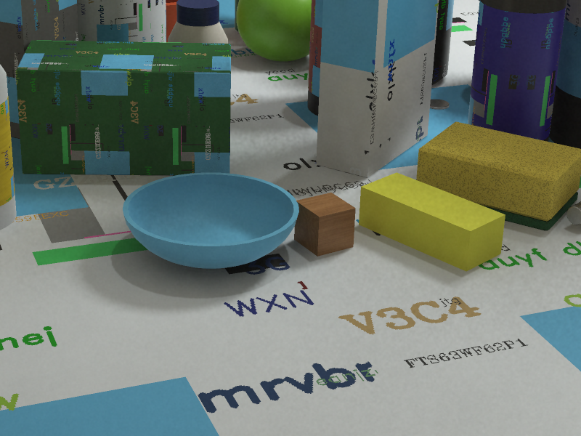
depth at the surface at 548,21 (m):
0.797
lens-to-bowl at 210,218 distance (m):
0.730
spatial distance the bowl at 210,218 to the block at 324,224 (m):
0.076
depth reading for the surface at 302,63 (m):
1.023
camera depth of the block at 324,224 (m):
0.695
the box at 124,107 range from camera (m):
0.779
